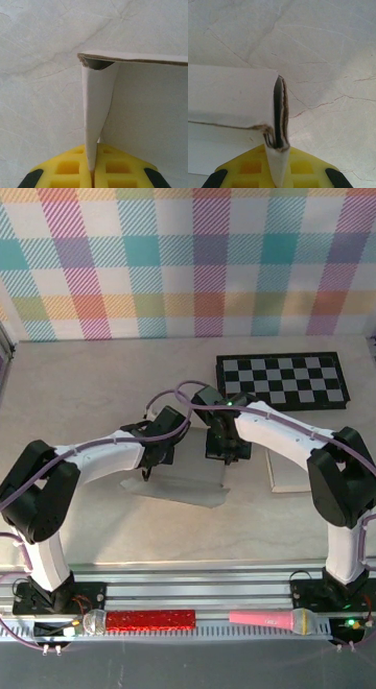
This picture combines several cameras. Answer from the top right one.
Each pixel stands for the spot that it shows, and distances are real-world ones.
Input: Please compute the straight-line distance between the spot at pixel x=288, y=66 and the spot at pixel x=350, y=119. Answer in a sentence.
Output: I get 0.081 m.
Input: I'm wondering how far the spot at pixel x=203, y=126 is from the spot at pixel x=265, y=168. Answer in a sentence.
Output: It comes to 0.102 m.
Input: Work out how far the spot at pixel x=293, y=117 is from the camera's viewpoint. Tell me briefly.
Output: Roughly 0.151 m from the viewpoint.
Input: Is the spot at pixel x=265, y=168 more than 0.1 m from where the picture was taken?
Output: no
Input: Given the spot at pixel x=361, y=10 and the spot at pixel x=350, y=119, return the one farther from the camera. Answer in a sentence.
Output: The spot at pixel x=350, y=119 is the farther one.
